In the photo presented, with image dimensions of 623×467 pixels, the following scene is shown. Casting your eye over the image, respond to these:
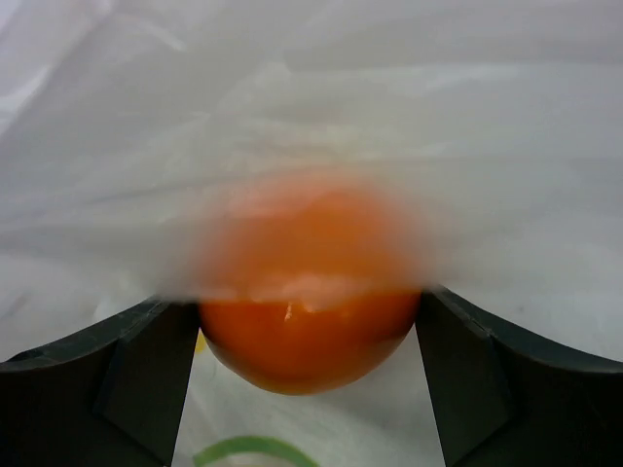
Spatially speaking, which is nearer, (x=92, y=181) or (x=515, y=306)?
(x=515, y=306)

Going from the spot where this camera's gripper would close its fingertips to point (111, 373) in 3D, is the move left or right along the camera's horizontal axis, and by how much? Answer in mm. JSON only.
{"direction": "left", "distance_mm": 42}

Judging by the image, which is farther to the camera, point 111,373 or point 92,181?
point 92,181

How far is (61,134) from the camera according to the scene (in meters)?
0.236

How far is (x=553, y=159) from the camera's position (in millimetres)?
178

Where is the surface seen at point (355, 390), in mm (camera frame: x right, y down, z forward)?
(22, 73, 176)

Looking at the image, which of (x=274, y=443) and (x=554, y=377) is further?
(x=274, y=443)

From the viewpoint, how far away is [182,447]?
185 millimetres

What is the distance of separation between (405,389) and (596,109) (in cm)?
15.9

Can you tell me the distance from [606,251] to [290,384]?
15.2cm

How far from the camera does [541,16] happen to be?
192 mm

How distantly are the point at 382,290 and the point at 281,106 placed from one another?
0.446 feet

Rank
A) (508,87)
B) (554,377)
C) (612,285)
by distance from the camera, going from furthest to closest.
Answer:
(508,87) > (612,285) > (554,377)

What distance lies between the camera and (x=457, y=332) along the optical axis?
4.02 inches

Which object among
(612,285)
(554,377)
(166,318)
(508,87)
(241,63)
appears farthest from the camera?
(241,63)

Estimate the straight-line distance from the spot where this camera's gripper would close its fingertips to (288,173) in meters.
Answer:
0.075

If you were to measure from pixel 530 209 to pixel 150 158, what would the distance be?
0.201m

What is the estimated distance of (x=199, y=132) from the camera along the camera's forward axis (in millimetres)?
218

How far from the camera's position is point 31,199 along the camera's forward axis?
229 mm

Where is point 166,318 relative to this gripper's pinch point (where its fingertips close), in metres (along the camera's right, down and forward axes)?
(-0.041, 0.004, -0.039)

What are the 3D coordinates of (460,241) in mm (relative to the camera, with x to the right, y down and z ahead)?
(71, 5, 178)

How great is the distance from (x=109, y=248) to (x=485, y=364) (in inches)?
7.80

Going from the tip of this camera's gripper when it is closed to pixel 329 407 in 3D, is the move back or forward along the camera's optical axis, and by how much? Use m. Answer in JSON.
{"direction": "forward", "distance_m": 0.028}

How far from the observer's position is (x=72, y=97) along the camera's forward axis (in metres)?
0.241

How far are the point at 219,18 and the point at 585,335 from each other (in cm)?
25.3

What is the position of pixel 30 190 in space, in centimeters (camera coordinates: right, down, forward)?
(-16.9, -2.5, 23.1)

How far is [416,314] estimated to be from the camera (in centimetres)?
12.9
